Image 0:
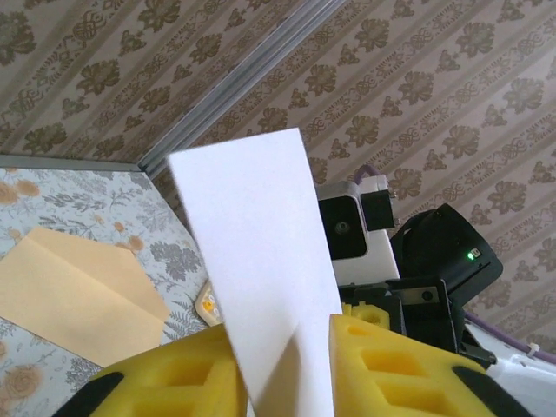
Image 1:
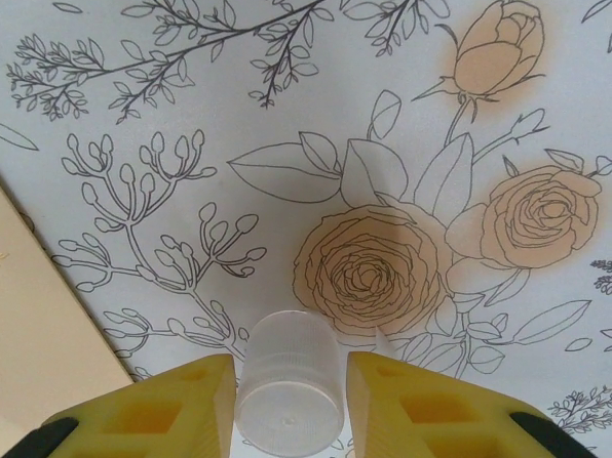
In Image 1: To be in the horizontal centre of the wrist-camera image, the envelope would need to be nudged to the right.
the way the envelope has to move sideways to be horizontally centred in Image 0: right.
